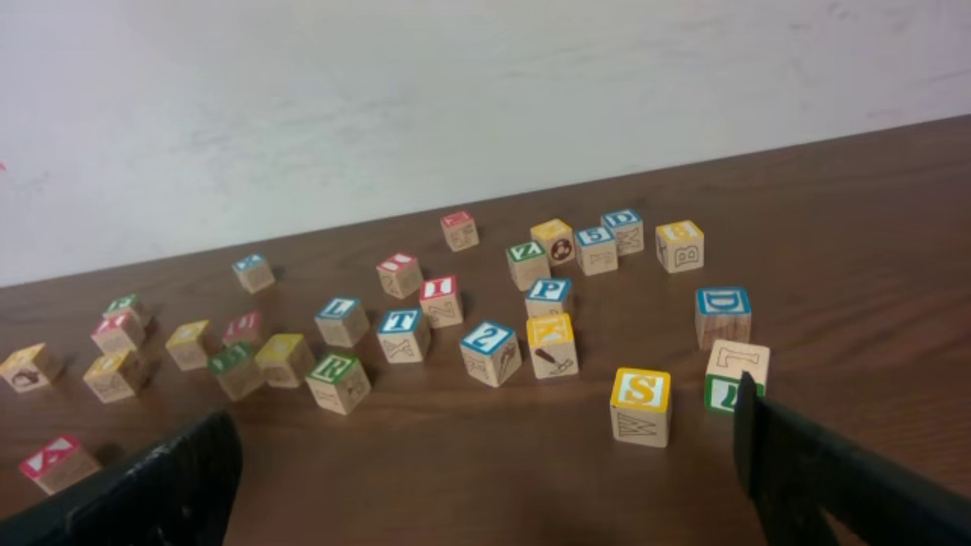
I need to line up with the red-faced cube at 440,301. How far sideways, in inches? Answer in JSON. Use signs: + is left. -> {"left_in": 1.4}
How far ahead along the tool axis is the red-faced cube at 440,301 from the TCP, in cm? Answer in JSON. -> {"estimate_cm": 28.4}
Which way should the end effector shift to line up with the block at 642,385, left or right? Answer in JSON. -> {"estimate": "right"}
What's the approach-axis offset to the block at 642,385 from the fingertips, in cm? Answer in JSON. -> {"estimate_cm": 15.5}
